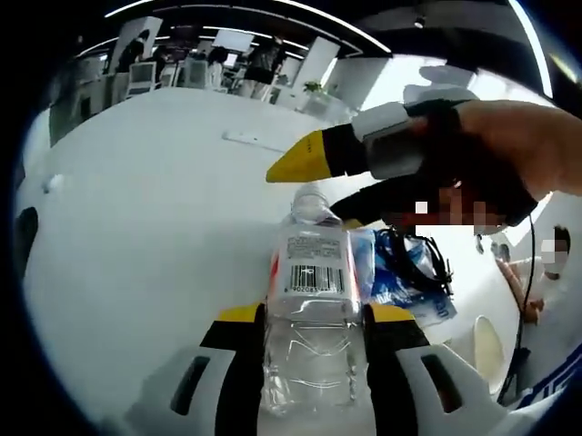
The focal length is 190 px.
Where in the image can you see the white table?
[137,227]

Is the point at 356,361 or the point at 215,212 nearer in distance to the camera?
the point at 356,361

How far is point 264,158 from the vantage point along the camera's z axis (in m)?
0.30

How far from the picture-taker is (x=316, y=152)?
94 millimetres

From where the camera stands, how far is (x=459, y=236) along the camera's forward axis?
0.51 m

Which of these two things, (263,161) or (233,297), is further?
(263,161)

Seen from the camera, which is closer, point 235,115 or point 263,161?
point 263,161

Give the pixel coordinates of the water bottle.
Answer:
(309, 309)

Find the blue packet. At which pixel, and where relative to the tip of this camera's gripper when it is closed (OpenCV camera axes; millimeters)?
(400, 272), offset (98, 1, 57)

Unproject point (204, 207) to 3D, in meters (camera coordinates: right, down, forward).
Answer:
(-0.106, -0.016, 0.175)

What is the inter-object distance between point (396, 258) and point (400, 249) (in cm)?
1.2

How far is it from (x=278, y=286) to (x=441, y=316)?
19.8 cm

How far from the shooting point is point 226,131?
336mm

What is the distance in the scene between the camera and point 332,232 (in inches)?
4.37

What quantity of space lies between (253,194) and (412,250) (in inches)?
7.88

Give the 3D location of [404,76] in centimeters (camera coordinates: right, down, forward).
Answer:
(187.5, -290.3, 263.3)

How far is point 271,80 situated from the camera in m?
1.98

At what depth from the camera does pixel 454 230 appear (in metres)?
0.53

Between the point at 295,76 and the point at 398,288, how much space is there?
596.6 centimetres

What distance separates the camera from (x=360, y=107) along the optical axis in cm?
387.3
